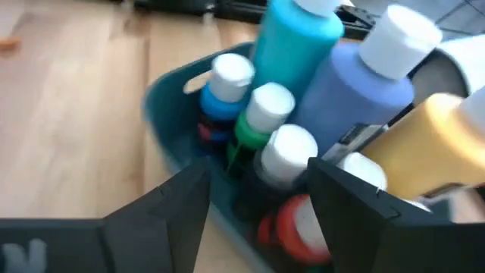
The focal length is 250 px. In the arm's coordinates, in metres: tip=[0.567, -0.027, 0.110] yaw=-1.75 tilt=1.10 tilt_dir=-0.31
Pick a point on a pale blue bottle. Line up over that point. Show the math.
Pale blue bottle: pixel (356, 87)
Going straight down, the gripper lands at: (233, 229)
Error right in the image ≈ 0.037 m
Error up in the image ≈ 0.036 m
Image right, in the arm's axes = (cos(yaw), sin(yaw)) = (cos(-1.75), sin(-1.75)) = (-0.178, -0.984)
Image up, in the arm's axes = (-sin(yaw), cos(yaw)) = (0.984, -0.178)
Move = error right × image right + error up × image up = 0.037 × (-0.178, -0.984) + 0.036 × (0.984, -0.178) = (0.029, -0.043) m
Goal = tip + move = (0.567, -0.027) + (0.029, -0.043) = (0.596, -0.070) m
Length of the move = √(0.029² + (-0.043)²) = 0.052 m
Lined up already (within 0.02 m)? 0.052 ≥ 0.02, so no
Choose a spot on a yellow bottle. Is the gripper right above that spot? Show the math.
Yellow bottle: pixel (424, 144)
Going straight down, the gripper lands at: (233, 229)
Error right in the image ≈ 0.081 m
Error up in the image ≈ 0.021 m
Image right, in the arm's axes = (cos(yaw), sin(yaw)) = (cos(-1.75), sin(-1.75)) = (-0.178, -0.984)
Image up, in the arm's axes = (-sin(yaw), cos(yaw)) = (0.984, -0.178)
Move = error right × image right + error up × image up = 0.081 × (-0.178, -0.984) + 0.021 × (0.984, -0.178) = (0.006, -0.083) m
Goal = tip + move = (0.567, -0.027) + (0.006, -0.083) = (0.573, -0.110) m
Length of the move = √(0.006² + (-0.083)²) = 0.083 m
Lined up (within 0.02 m)? 0.083 ≥ 0.02, so no
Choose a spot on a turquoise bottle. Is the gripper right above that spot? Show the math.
Turquoise bottle: pixel (297, 38)
Going straight down, the gripper lands at: (233, 229)
Error right in the image ≈ 0.016 m
Error up in the image ≈ 0.080 m
Image right, in the arm's axes = (cos(yaw), sin(yaw)) = (cos(-1.75), sin(-1.75)) = (-0.178, -0.984)
Image up, in the arm's axes = (-sin(yaw), cos(yaw)) = (0.984, -0.178)
Move = error right × image right + error up × image up = 0.016 × (-0.178, -0.984) + 0.080 × (0.984, -0.178) = (0.076, -0.030) m
Goal = tip + move = (0.567, -0.027) + (0.076, -0.030) = (0.643, -0.057) m
Length of the move = √(0.076² + (-0.030)²) = 0.082 m
Lined up (within 0.02 m)? 0.082 ≥ 0.02, so no
